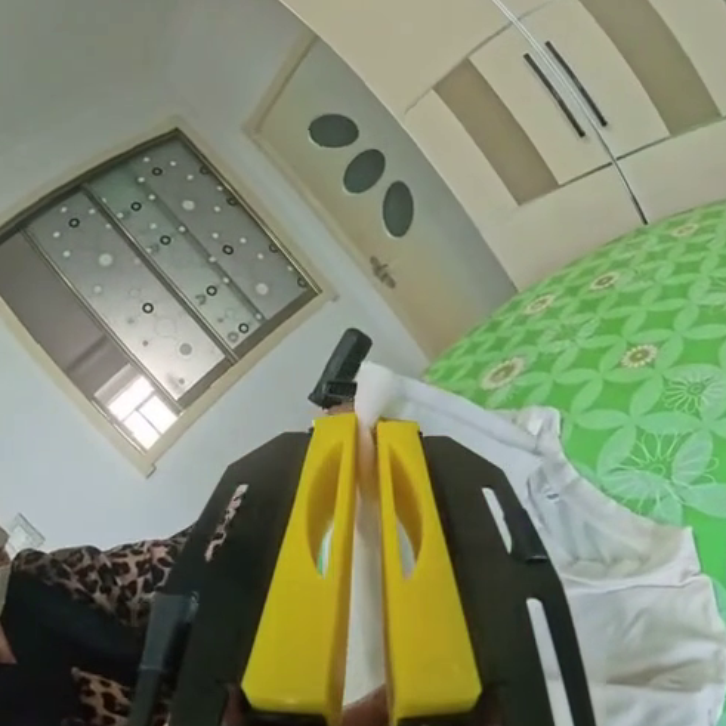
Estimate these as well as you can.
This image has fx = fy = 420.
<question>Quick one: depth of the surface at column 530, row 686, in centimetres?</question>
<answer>4.8 centimetres</answer>
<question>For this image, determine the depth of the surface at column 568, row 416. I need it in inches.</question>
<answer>15.3 inches</answer>
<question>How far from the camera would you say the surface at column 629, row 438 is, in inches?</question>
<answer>12.1 inches</answer>
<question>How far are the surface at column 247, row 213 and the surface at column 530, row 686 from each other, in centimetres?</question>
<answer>217.6 centimetres</answer>
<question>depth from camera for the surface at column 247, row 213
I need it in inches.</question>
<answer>78.3 inches</answer>
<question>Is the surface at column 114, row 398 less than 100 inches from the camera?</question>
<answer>Yes</answer>
